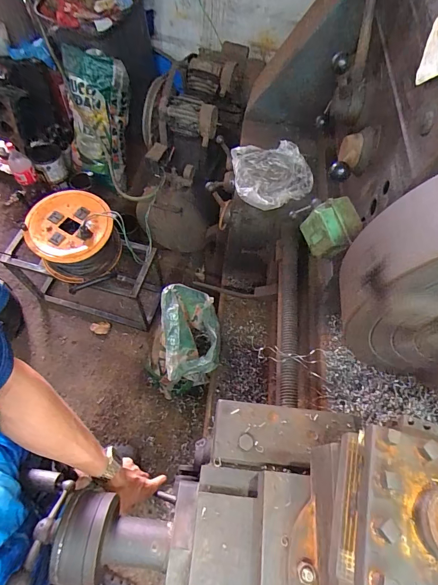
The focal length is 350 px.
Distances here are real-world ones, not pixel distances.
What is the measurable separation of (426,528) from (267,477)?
0.22m

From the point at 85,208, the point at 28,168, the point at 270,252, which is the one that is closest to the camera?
the point at 270,252

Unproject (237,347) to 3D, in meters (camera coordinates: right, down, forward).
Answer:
(0.060, 0.177, 1.126)

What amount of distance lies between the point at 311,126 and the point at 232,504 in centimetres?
94.0

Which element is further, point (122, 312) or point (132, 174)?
point (132, 174)

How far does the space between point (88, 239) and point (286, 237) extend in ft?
2.10

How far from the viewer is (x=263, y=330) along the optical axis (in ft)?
3.76

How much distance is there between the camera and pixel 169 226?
55.23 inches

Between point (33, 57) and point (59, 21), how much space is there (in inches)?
13.12

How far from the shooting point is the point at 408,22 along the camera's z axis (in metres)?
0.60

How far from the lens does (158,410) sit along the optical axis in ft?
4.51

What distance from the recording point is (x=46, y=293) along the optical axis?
1.54m

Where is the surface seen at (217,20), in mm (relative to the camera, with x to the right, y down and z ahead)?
(-6, -1255, 1627)

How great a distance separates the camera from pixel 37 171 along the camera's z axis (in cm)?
168.9

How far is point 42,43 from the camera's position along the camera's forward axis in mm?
1568

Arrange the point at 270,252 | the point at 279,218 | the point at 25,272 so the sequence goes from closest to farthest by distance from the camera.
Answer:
the point at 279,218, the point at 270,252, the point at 25,272

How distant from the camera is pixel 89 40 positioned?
1.41 m

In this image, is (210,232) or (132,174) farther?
(132,174)

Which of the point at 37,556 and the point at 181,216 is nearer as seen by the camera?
the point at 37,556

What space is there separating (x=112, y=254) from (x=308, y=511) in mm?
1071

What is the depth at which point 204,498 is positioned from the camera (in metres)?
0.49

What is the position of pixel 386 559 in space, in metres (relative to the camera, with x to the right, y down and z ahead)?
(0.141, 0.224, 0.296)

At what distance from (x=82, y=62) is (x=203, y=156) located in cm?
67.4
